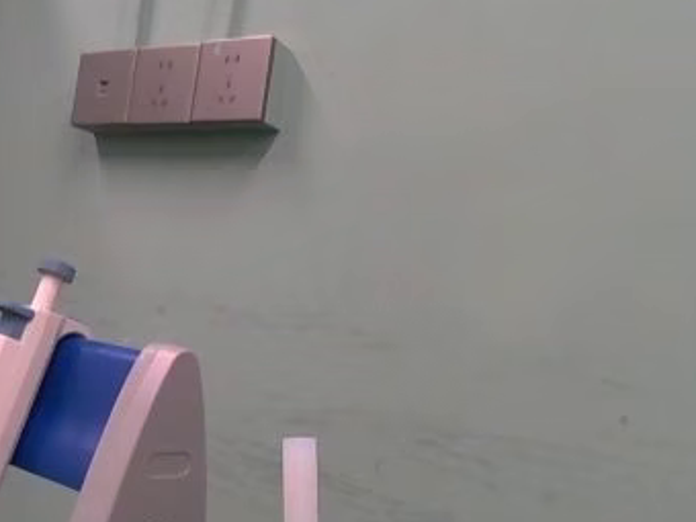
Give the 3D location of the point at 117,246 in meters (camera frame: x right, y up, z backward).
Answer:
(-0.260, 0.016, -0.885)

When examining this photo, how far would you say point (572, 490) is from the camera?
640 millimetres

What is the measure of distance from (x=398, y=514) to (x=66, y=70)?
656 millimetres

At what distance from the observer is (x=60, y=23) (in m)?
0.99

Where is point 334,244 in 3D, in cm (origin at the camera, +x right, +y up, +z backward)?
(-1.4, 1.5, -76.4)

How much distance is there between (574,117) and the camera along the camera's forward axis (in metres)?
0.69

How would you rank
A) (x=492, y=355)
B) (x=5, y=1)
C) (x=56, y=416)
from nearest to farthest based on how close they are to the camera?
(x=56, y=416) < (x=492, y=355) < (x=5, y=1)

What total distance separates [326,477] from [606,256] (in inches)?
12.04

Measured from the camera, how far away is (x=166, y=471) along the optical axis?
1.141ft

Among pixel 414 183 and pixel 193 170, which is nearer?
pixel 414 183

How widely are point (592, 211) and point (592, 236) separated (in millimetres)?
20

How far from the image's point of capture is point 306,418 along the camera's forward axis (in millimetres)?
749

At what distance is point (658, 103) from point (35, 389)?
0.52 m

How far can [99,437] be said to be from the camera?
0.35 metres

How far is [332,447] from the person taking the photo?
2.403ft

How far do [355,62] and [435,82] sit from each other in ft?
0.28

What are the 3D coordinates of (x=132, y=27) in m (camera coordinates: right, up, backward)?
(-0.253, 0.274, -0.926)

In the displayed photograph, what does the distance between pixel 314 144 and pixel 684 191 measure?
328 millimetres

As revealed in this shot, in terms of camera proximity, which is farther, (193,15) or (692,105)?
(193,15)

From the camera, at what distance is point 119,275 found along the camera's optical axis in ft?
2.88

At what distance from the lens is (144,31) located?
916 millimetres

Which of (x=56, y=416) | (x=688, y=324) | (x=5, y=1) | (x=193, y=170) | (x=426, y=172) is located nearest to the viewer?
(x=56, y=416)

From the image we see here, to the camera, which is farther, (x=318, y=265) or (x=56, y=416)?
(x=318, y=265)
